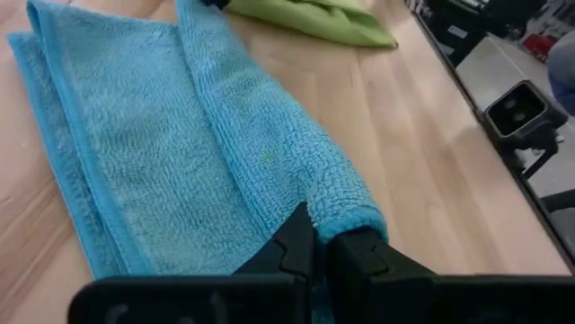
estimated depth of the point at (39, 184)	11.2 cm
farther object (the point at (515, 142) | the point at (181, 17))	The point at (515, 142)
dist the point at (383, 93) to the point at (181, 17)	17.6 cm
